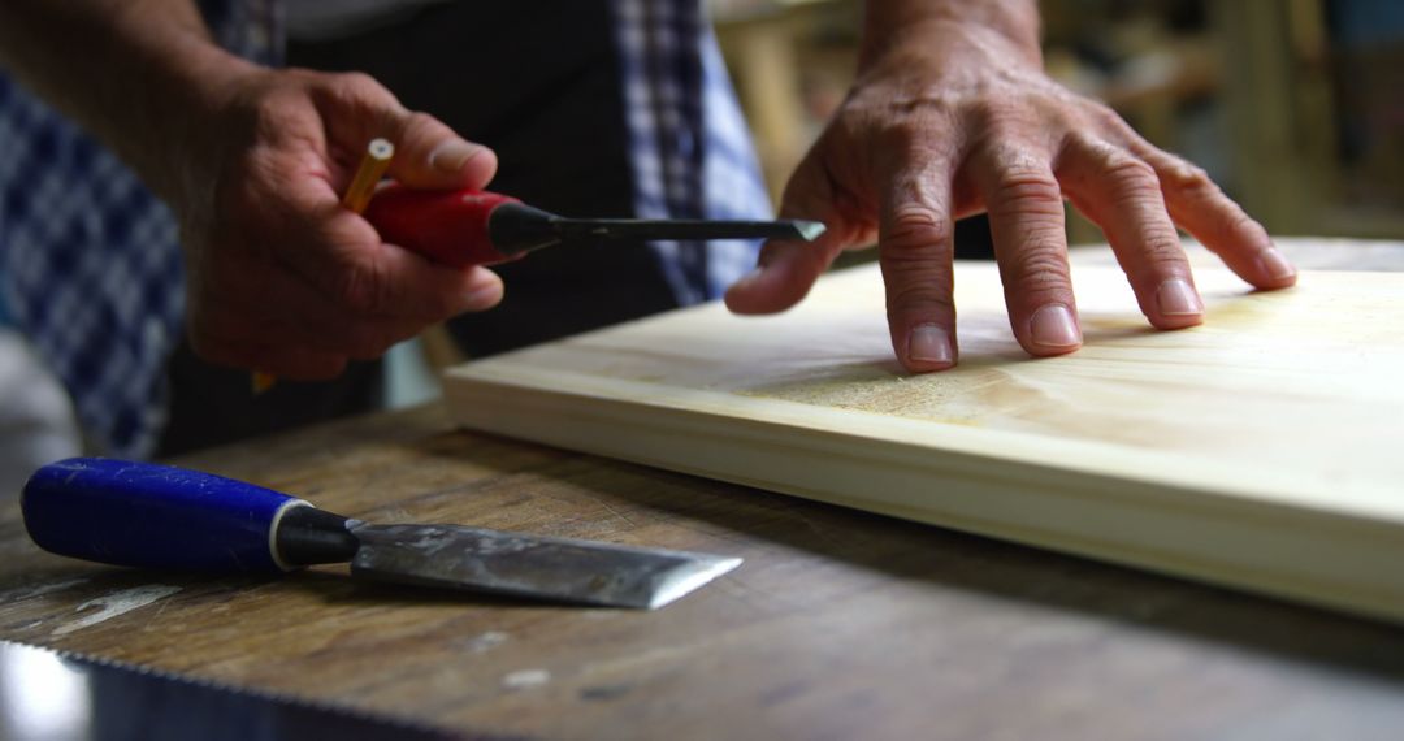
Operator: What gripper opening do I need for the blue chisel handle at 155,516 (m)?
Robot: 0.035 meters
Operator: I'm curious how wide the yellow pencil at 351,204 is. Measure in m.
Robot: 0.008 meters
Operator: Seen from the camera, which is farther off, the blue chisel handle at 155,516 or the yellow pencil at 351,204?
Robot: the yellow pencil
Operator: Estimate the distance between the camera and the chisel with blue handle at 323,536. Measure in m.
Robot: 0.629 meters
